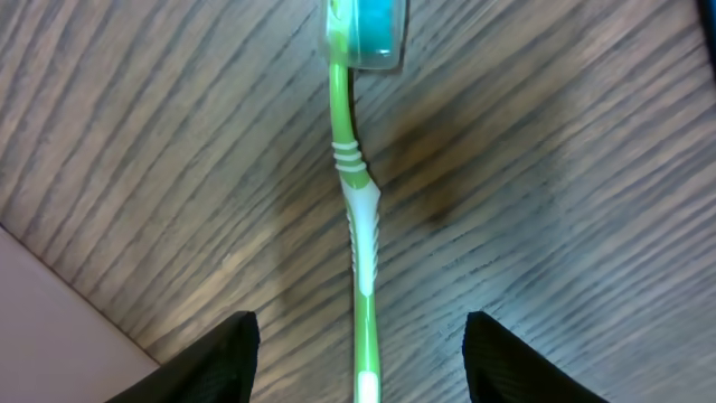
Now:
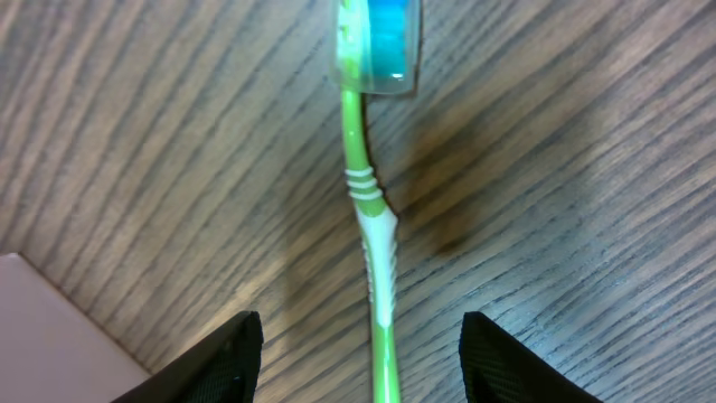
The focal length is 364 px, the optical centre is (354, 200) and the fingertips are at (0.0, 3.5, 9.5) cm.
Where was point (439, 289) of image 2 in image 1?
[418, 261]
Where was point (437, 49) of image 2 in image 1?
[423, 27]
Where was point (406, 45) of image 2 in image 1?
[393, 22]
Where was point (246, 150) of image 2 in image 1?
[234, 122]
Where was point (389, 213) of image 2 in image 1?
[373, 186]
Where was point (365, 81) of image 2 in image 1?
[352, 55]
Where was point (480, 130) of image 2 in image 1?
[461, 108]
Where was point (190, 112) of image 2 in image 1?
[178, 83]
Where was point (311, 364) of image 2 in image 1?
[296, 332]
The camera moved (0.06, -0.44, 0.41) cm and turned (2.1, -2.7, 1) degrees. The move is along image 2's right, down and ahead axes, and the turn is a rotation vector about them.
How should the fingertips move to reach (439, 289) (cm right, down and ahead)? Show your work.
Same point in image 1: (418, 261)
Lens distortion: small
Without the rotation = (418, 261) rotated by (-2.1, 2.7, -1) degrees = (438, 274)
Disparity in y = 274 - 289 = -15 px
Pixels from centre = 274 - 200 = 74 px
Depth = (focal length × move down - pixels from centre × move ahead) / disparity = (364 × (-0.44) - 74 × 0.41) / (-15) = (-160.16 - 30.34) / (-15) = -190.5 / (-15) = 12.7 cm
Right of the camera = (x - centre x) × depth / focal length = (439 - 354) × 12.7 / 364 = 3.0 cm
Down from the camera = (y - centre y) × depth / focal length = (289 - 200) × 12.7 / 364 = 3.1 cm
From the fingertips = (right, down, depth) - fingertips = (3.0, 3.1, 12.7) - (0.0, 3.5, 9.5) = (3.0, -0.4, 3.2) cm
Between the fingers? no
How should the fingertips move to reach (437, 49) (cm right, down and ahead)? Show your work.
Same point in image 1: (423, 27)
Lens distortion: small
Without the rotation = (423, 27) rotated by (-2.1, 2.7, -1) degrees = (437, 40)
Disparity in y = 40 - 49 = -9 px, too small to triangulate
Depth ≈ 10.5 cm
Right of the camera = (x - centre x) × depth / focal length = (437 - 354) × 10.5 / 364 = 2.4 cm
Down from the camera = (y - centre y) × depth / focal length = (49 - 200) × 10.5 / 364 = -4.4 cm
From the fingertips = (right, down, depth) - fingertips = (2.4, -4.4, 10.5) - (0.0, 3.5, 9.5) = (2.4, -7.9, 1.0) cm
Between the fingers? no
